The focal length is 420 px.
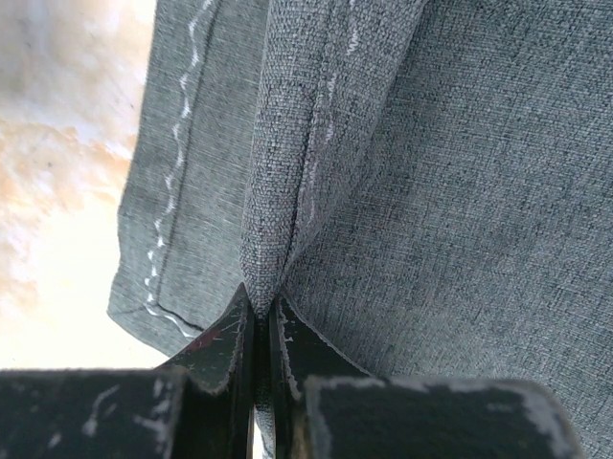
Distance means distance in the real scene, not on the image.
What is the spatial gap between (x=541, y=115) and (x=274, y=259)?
9.5 centimetres

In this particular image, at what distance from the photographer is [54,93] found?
189mm

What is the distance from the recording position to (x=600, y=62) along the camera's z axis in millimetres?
127

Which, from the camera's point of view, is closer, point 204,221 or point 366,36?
point 366,36

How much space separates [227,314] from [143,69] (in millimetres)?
123

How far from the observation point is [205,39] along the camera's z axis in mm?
160

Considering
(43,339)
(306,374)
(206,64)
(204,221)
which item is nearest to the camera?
(306,374)

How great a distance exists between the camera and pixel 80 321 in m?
0.245

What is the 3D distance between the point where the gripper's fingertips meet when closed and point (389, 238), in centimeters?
5.1

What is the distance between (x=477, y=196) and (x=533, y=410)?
0.123m

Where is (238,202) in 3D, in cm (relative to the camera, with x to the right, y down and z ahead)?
(-3.0, -1.2, 18.3)

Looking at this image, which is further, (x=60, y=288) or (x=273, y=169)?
(x=60, y=288)

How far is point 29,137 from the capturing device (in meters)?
0.203

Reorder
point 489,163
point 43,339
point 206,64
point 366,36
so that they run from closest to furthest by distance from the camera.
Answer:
1. point 366,36
2. point 489,163
3. point 206,64
4. point 43,339

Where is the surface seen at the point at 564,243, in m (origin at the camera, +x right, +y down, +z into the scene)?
(0.088, 0.005, 0.147)

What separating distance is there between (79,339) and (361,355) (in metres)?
0.184

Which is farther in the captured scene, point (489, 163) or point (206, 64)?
point (206, 64)

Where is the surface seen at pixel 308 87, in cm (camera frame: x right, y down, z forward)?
(0.0, -3.8, 11.2)

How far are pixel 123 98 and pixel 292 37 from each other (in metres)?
0.109

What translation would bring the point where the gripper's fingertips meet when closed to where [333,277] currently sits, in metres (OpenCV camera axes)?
(0.026, -0.002, 0.023)

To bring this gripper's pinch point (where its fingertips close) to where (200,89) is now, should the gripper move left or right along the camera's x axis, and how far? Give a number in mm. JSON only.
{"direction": "left", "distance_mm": 29}

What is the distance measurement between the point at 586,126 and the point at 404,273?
2.95 inches

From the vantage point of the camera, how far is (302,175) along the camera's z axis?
121 mm

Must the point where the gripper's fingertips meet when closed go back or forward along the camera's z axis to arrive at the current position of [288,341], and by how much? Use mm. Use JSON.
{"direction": "back", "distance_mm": 59}

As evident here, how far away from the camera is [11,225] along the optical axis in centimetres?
23.1

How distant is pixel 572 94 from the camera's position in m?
0.131

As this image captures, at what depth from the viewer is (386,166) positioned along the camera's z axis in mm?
154
